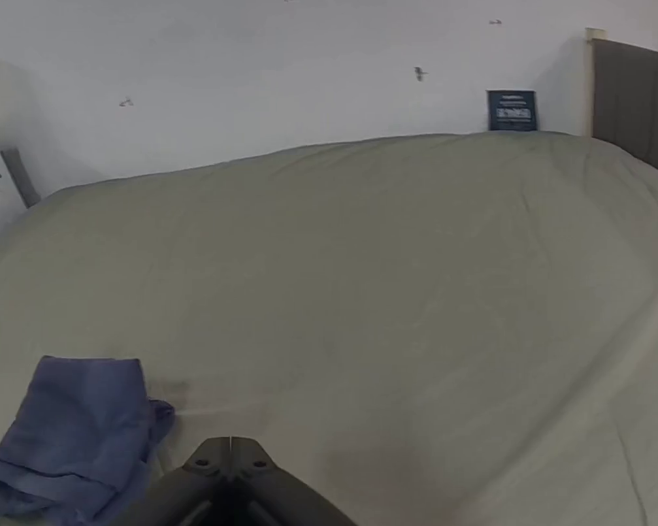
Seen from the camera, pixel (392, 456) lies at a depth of 30.2 cm.
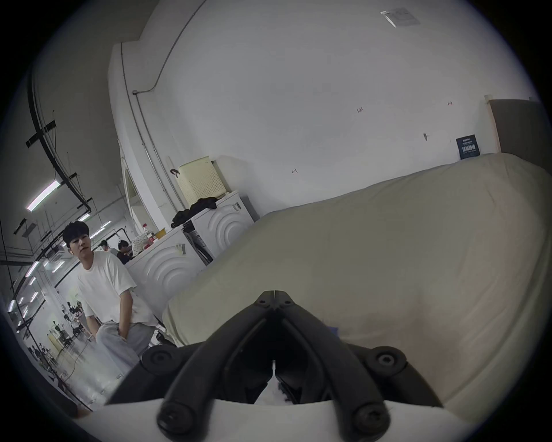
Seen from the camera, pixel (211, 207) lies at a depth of 128.8 cm.
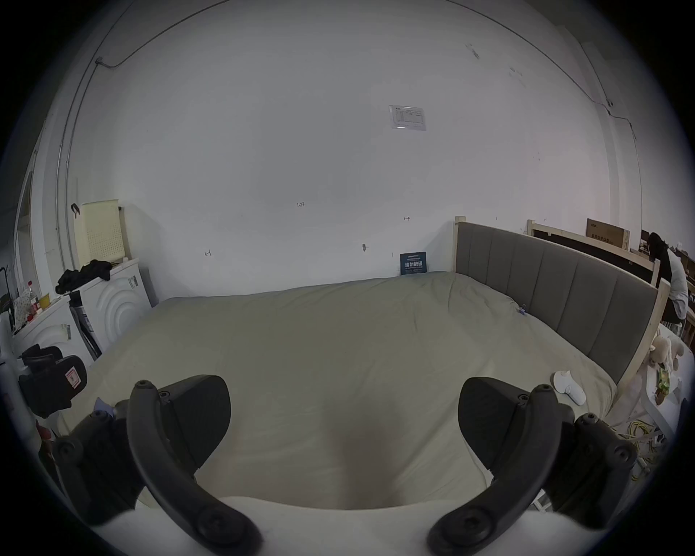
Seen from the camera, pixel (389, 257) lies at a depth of 123.4 cm.
